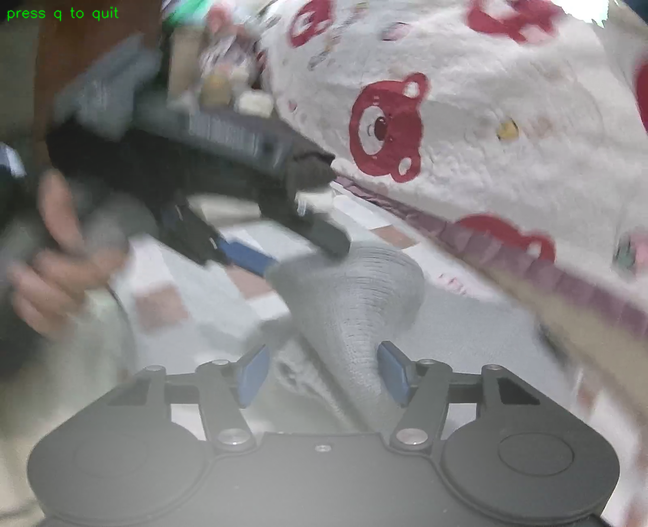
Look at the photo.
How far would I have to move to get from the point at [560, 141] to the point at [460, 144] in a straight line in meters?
Just about 0.19 m.

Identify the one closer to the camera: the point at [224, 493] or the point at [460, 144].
The point at [224, 493] is nearer the lens.

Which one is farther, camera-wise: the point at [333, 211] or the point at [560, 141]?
The point at [333, 211] is the farther one.

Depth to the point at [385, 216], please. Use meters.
0.60 m, roughly.

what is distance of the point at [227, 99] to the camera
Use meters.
0.71 m, roughly.

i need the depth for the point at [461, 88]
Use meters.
0.41 m or so.

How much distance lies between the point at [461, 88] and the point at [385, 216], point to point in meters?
Roughly 0.30 m.

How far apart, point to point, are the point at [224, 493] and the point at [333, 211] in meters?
My estimate is 0.56 m.

